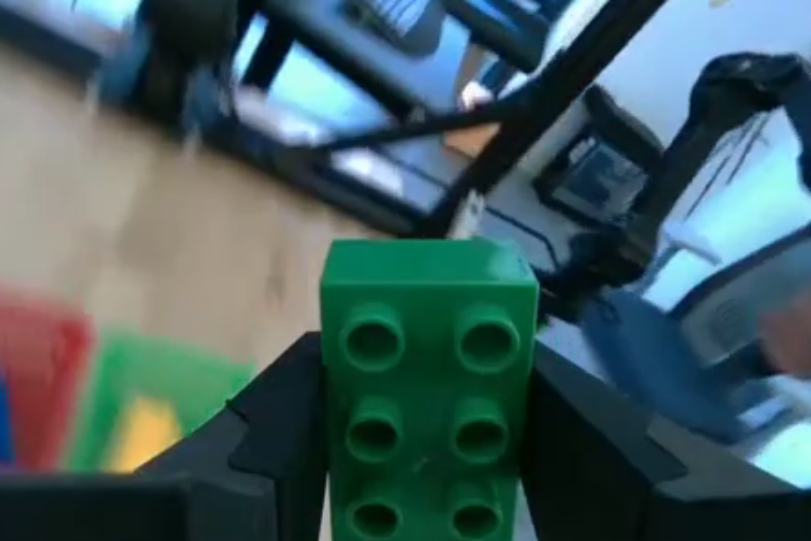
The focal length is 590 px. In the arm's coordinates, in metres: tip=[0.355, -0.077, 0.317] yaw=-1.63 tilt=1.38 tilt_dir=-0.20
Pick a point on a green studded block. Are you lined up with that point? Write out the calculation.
Green studded block: at (425, 405)
Going straight down, the gripper lands at: (426, 363)
Error right in the image ~ -0.007 m
Error up in the image ~ -0.018 m
Image right, in the arm's axes = (cos(yaw), sin(yaw)) = (cos(-1.63), sin(-1.63)) = (-0.059, -0.998)
Image up, in the arm's axes = (-sin(yaw), cos(yaw)) = (0.998, -0.059)
Move = error right * image right + error up * image up = -0.007 * (-0.059, -0.998) + (-0.018) * (0.998, -0.059) = (-0.018, 0.008) m
New position = tip + move = (0.355, -0.077) + (-0.018, 0.008) = (0.337, -0.069) m
Length of the move = sqrt((-0.018)**2 + 0.008**2) = 0.01970 m
Lined up (within 0.02 m)? 0.01970 < 0.02, so yes
